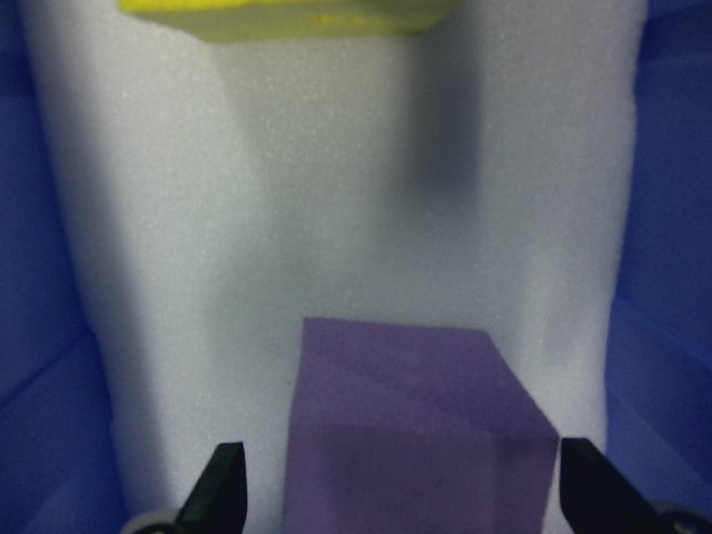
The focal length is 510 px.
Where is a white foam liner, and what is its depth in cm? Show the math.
Location: (335, 223)
Edge pixels: (77, 267), (616, 267)
Size in the image = 616 - 77 = 539 px
True size: about 17.2 cm
Depth = focal length * true size / size in the image = 510 * 17.2 / 539 = 16.3 cm
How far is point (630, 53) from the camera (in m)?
0.149
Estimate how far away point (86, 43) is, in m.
0.145
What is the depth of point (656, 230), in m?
0.147
